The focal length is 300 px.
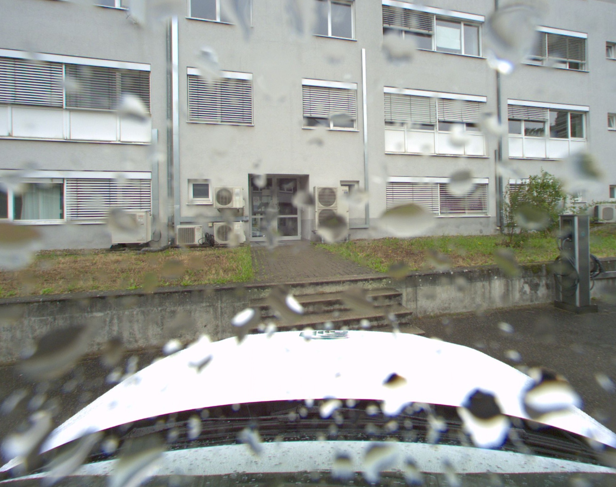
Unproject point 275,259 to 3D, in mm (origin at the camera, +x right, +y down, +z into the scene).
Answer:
(-626, 295, 6005)

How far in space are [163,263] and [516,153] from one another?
12.8m

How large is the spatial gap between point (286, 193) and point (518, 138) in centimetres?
1032

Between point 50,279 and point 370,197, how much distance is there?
27.0 feet

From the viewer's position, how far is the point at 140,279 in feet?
14.4

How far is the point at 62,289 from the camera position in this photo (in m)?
3.92

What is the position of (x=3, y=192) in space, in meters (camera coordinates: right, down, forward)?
(-9.44, -1.58, 9.58)

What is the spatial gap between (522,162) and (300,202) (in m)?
8.79

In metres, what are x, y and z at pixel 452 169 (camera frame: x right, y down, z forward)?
(5.30, -2.69, 10.51)

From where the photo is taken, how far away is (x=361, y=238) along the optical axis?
32.3 feet

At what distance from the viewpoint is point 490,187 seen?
35.7 ft

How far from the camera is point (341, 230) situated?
30.1ft

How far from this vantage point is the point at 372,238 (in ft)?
32.0

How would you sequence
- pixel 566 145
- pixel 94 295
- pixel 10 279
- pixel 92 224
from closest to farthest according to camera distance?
1. pixel 94 295
2. pixel 10 279
3. pixel 92 224
4. pixel 566 145

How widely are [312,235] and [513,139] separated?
8912mm

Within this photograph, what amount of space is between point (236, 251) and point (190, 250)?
65.0 inches

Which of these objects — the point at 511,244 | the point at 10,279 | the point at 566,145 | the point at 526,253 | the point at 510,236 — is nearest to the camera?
the point at 10,279

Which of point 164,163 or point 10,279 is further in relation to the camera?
point 164,163

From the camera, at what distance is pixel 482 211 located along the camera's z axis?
11.0 meters

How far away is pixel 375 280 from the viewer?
423 centimetres

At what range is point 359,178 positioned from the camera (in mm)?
9793

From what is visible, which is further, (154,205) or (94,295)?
(154,205)

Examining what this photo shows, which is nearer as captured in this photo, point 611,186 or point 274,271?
point 274,271
